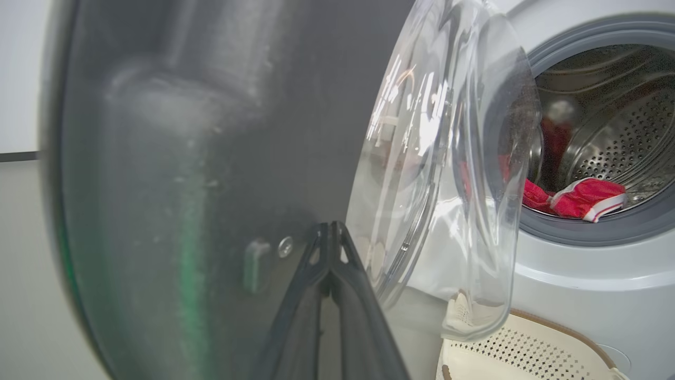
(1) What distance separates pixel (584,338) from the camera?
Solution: 16.6 inches
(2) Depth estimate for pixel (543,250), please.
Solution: 16.7 inches
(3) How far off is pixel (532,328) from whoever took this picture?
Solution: 18.1 inches
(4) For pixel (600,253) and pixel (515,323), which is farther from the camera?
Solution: Pixel (515,323)
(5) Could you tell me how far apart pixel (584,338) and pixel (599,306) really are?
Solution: 2.7 inches
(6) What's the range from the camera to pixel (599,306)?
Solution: 15.8 inches
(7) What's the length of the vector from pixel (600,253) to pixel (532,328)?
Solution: 7.1 inches
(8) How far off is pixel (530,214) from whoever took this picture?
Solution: 16.5 inches
